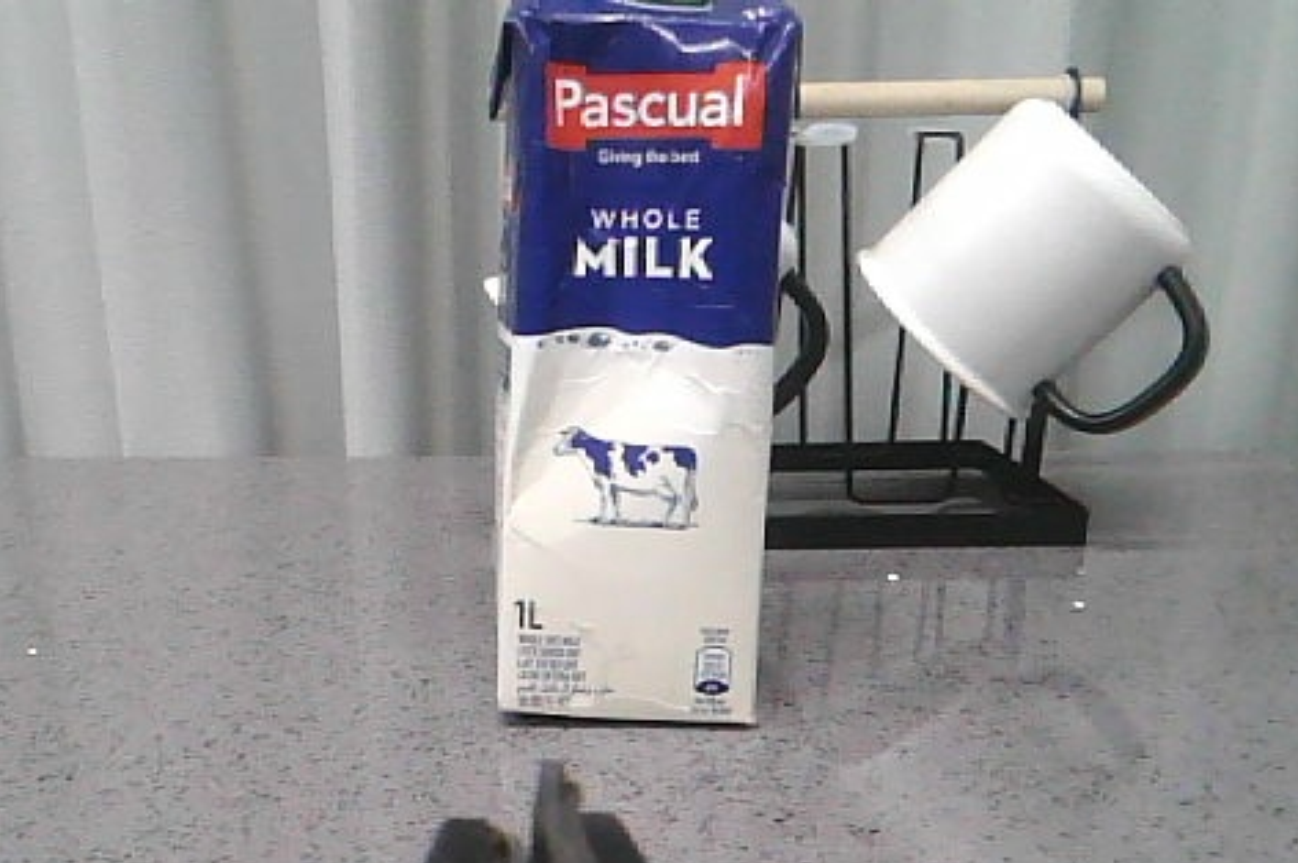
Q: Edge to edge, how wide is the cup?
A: Approx. 0.118 meters
